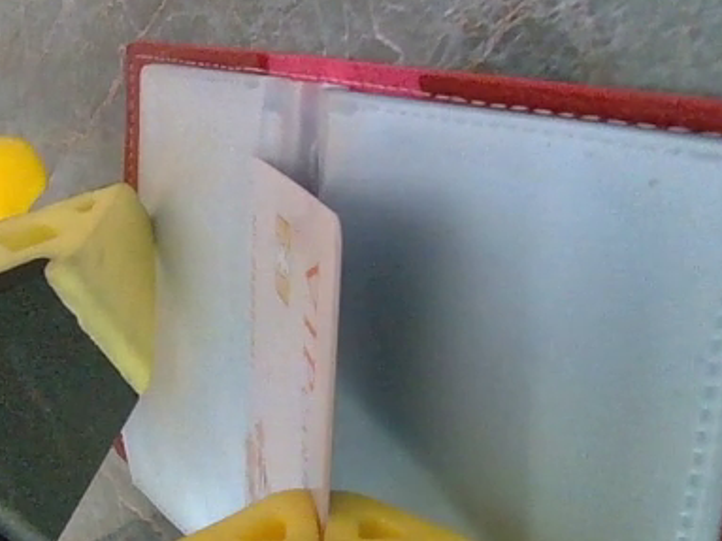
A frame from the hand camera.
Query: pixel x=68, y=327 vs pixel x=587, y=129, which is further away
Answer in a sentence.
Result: Of pixel x=68, y=327 and pixel x=587, y=129, the camera is farther from pixel x=68, y=327.
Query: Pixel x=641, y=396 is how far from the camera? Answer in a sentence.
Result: The image puts pixel x=641, y=396 at a depth of 7.5cm.
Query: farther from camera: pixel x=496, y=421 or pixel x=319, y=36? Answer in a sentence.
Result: Of the pair pixel x=496, y=421 and pixel x=319, y=36, the one farther out is pixel x=319, y=36.
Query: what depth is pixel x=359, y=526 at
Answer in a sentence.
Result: Pixel x=359, y=526 sits 8.2cm from the camera.
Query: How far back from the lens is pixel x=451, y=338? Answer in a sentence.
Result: Pixel x=451, y=338 has a depth from the camera of 9.4cm.
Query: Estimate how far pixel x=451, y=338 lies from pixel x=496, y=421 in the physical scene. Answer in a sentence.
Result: The distance from pixel x=496, y=421 to pixel x=451, y=338 is 1.2cm.
